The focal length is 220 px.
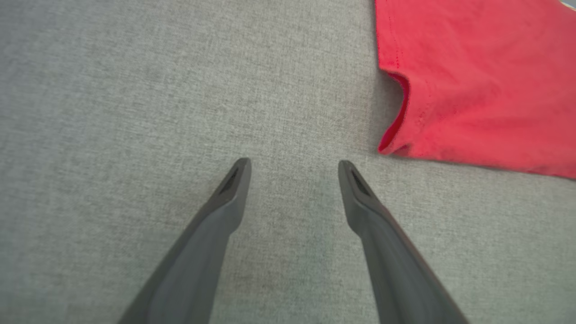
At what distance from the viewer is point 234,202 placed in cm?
8.0

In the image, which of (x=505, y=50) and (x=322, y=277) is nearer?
(x=322, y=277)

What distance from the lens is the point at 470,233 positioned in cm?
12.6

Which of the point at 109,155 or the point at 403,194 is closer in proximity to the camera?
the point at 109,155

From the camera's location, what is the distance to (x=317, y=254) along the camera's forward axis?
10.4 centimetres

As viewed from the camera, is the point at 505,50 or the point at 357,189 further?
the point at 505,50

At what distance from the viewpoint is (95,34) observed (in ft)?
0.338

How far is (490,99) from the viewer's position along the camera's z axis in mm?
146

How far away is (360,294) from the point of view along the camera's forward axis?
10.6 centimetres

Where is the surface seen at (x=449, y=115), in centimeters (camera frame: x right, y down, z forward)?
(9.7, -2.3, 12.9)

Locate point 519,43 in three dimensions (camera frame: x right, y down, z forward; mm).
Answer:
(206, -99, 182)

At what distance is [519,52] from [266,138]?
0.235 metres

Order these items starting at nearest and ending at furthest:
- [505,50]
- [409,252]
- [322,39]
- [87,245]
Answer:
[409,252], [87,245], [322,39], [505,50]

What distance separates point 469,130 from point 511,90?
72 millimetres

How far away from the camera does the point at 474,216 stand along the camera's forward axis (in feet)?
0.420

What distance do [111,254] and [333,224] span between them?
0.097m

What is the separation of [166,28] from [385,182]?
14.2 cm

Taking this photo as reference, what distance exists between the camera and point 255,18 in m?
0.125

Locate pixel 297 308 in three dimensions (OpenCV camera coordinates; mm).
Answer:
(4, 70, 98)

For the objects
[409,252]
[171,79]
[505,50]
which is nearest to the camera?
[409,252]

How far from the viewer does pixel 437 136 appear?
12.1cm

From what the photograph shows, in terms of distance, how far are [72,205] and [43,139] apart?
0.032 m

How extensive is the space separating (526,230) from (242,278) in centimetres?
18.2
